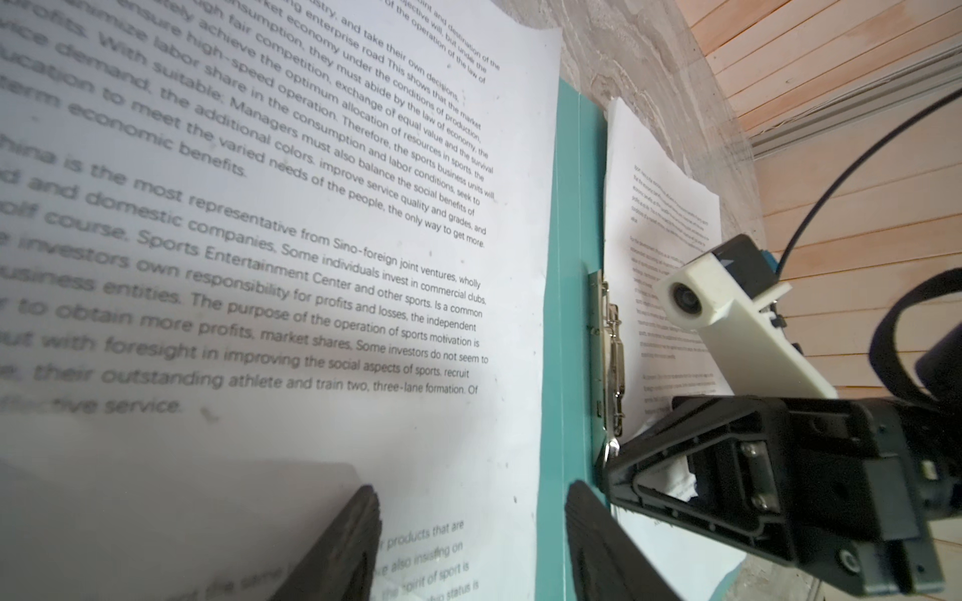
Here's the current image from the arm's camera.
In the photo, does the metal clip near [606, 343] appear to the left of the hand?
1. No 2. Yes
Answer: 1
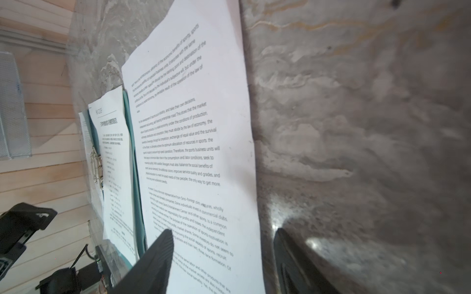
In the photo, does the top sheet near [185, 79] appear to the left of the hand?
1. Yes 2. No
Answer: 1
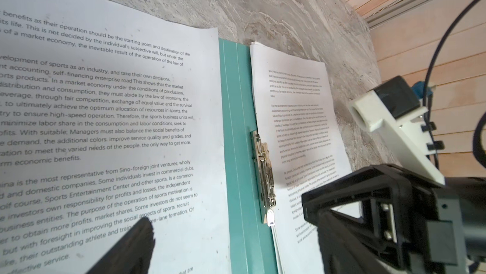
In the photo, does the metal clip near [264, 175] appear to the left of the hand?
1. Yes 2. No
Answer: 2
